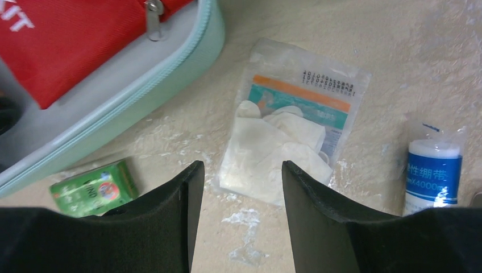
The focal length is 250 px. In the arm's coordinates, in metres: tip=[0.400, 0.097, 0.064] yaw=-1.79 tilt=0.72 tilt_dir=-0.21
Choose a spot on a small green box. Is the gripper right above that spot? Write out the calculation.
Small green box: at (94, 190)
Where the gripper would land: (244, 148)
Gap right in the picture ≈ -0.115 m
Gap up in the picture ≈ -0.030 m
Picture right, in the arm's axes = (cos(yaw), sin(yaw)) = (cos(-1.79), sin(-1.79)) = (-0.217, -0.976)
Picture up, in the arm's axes = (-sin(yaw), cos(yaw)) = (0.976, -0.217)
Move = gap right × picture right + gap up × picture up = -0.115 × (-0.217, -0.976) + (-0.030) × (0.976, -0.217) = (-0.004, 0.119) m
New position = tip + move = (0.400, 0.097) + (-0.004, 0.119) = (0.396, 0.216) m
Distance to move = √((-0.004)² + 0.119²) = 0.119 m
Lined up (within 0.02 m)? 0.119 ≥ 0.02, so no
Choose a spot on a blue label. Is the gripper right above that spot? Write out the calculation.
Blue label: at (434, 167)
Where the gripper would land: (244, 148)
Gap right in the picture ≈ 0.137 m
Gap up in the picture ≈ -0.009 m
Picture right, in the arm's axes = (cos(yaw), sin(yaw)) = (cos(-1.79), sin(-1.79)) = (-0.217, -0.976)
Picture up, in the arm's axes = (-sin(yaw), cos(yaw)) = (0.976, -0.217)
Move = gap right × picture right + gap up × picture up = 0.137 × (-0.217, -0.976) + (-0.009) × (0.976, -0.217) = (-0.039, -0.132) m
New position = tip + move = (0.400, 0.097) + (-0.039, -0.132) = (0.361, -0.035) m
Distance to move = √((-0.039)² + (-0.132)²) = 0.138 m
Lined up (within 0.02 m)? 0.138 ≥ 0.02, so no
